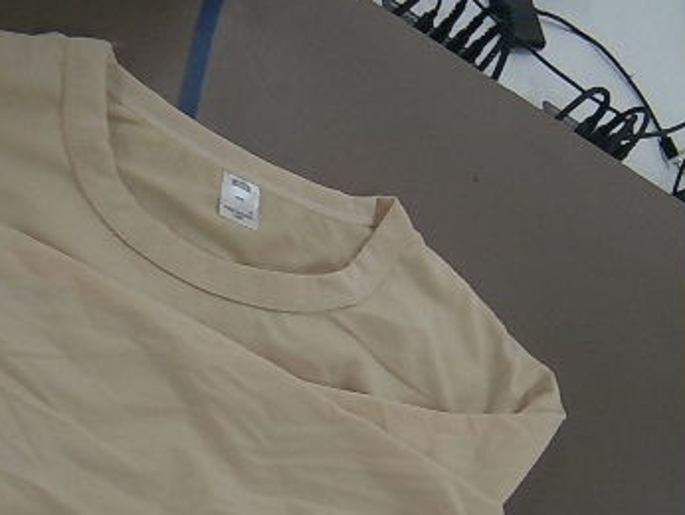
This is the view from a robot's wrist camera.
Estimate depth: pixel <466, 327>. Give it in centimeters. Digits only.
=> 50
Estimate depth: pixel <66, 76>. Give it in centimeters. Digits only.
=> 40
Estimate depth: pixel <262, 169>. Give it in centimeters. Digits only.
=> 45
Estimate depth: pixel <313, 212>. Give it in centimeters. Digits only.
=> 46
